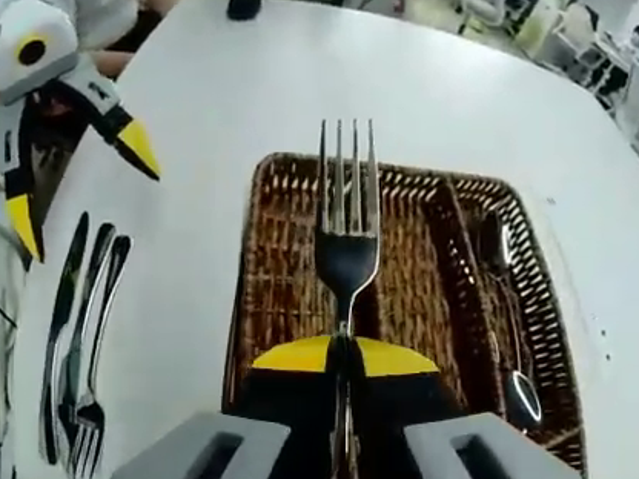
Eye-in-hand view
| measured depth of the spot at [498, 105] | 46.8 centimeters |
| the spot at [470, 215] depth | 30.5 centimeters |
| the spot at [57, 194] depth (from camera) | 24.6 centimeters |
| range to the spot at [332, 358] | 9.6 centimeters |
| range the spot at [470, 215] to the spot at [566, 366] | 17.9 centimeters |
